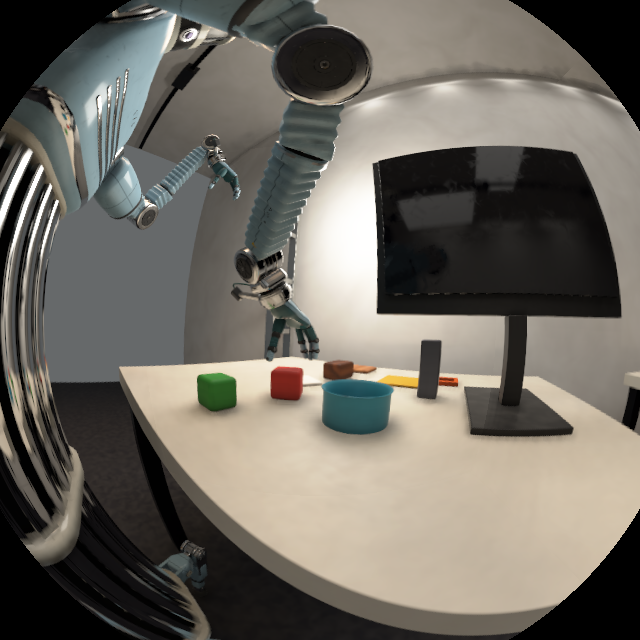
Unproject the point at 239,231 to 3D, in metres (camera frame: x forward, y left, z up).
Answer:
(1.906, 0.758, 0.834)

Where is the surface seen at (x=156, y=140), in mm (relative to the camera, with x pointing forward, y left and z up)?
(1529, 1945, 2135)

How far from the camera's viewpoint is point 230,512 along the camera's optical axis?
0.114 m

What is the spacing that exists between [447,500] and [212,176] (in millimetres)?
3662

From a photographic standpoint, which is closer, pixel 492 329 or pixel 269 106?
pixel 492 329

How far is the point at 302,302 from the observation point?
1.422 metres

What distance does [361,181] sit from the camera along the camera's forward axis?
4.036ft

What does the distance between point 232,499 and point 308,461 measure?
0.096 metres

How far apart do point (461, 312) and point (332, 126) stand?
37.1 centimetres

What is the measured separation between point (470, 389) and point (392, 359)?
64.9 centimetres

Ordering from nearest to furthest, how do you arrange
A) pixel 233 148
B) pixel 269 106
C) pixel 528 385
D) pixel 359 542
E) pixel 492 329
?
pixel 359 542, pixel 528 385, pixel 492 329, pixel 269 106, pixel 233 148

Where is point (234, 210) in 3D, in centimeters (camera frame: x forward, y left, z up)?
(201.2, 88.4, 113.3)

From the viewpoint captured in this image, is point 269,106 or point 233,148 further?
point 233,148

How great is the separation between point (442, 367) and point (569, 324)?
714mm

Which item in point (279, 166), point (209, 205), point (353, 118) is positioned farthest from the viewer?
point (209, 205)

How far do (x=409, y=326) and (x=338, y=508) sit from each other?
1.014 metres

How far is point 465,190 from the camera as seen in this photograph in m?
0.348

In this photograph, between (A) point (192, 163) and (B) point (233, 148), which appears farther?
(B) point (233, 148)

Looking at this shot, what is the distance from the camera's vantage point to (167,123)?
1337mm

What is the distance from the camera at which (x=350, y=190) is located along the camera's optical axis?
1.272m

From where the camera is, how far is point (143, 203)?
439 millimetres

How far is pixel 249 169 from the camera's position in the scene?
1.973 meters

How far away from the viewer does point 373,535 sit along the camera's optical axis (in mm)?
100
